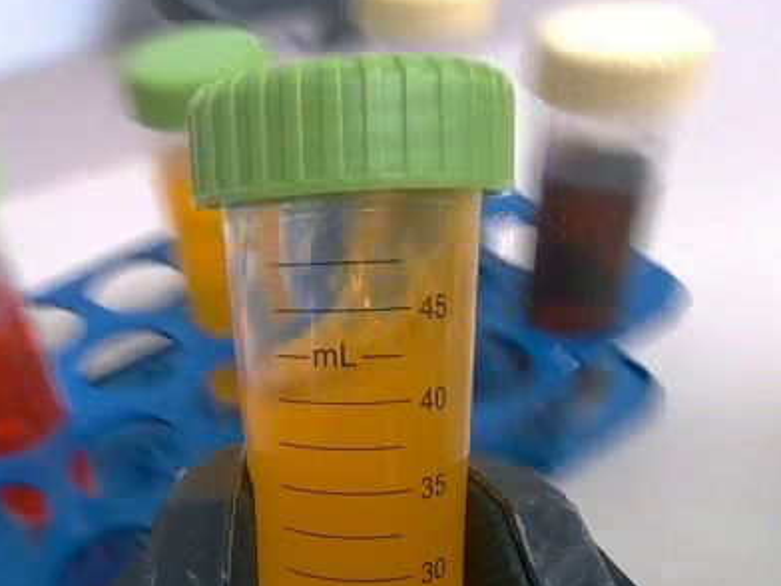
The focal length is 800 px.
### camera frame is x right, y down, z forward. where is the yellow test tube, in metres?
(0.006, -0.021, 0.070)

